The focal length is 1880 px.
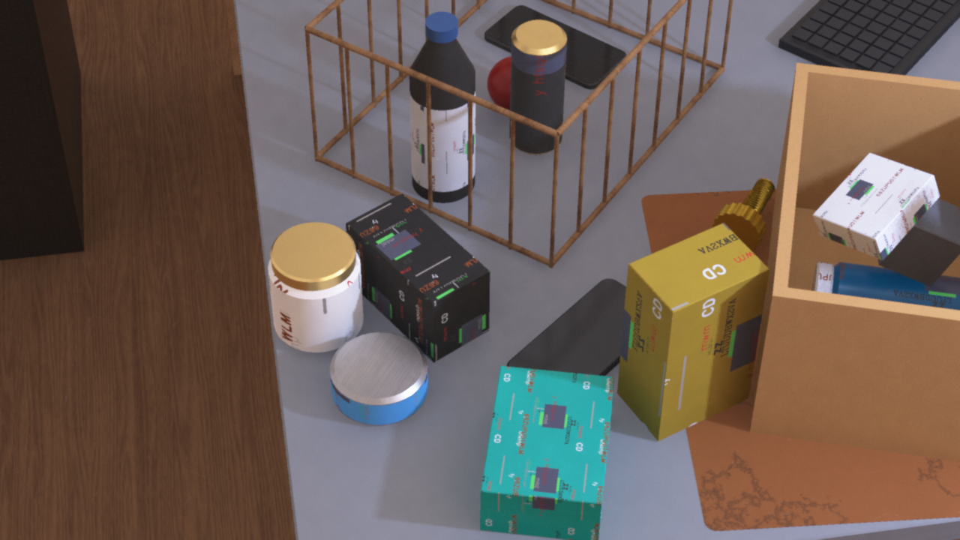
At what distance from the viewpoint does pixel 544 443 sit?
5.068ft

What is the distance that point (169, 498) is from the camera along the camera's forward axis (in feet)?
8.371

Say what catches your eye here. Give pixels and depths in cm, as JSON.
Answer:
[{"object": "box", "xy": [691, 330], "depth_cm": 153.0}]

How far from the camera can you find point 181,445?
103.00 inches

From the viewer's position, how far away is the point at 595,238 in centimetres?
179.1

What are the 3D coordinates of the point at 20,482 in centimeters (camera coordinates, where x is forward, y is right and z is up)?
(256.9, -62.9, -29.1)

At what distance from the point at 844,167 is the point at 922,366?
30.1 cm

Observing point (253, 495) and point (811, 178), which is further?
point (253, 495)

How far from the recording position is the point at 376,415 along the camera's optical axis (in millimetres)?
1612

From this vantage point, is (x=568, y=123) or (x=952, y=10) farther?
(x=952, y=10)

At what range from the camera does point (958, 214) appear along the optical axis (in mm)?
1646

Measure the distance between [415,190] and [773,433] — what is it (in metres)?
0.441

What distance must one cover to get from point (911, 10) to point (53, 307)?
139.3cm

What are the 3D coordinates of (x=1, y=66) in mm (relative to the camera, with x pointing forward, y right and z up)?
(2610, -665, 283)

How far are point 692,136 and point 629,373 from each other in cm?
36.9

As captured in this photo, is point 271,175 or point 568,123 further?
point 271,175

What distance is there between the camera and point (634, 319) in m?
1.566

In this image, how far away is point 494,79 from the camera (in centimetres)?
188.9
